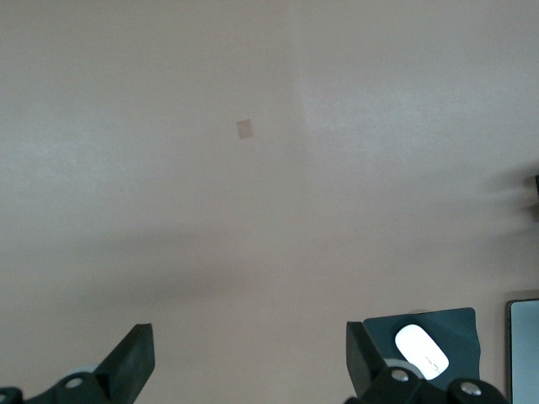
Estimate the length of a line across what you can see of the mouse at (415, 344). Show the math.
Actual size ≈ 10.7 cm
Edges: (402, 329), (440, 374)
Size in pixels = √((440 − 402)² + (374 − 329)²) = 59 px
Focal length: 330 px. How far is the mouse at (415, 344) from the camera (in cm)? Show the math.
Depth = focal length × actual size / size in pixels = 330 × 10.7 / 59 = 59.8 cm
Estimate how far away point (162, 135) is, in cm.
54.6
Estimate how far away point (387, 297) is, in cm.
58.0
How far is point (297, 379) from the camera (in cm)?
59.4
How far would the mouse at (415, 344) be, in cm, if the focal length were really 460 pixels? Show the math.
Depth = focal length × actual size / size in pixels = 460 × 10.7 / 59 = 83.4 cm
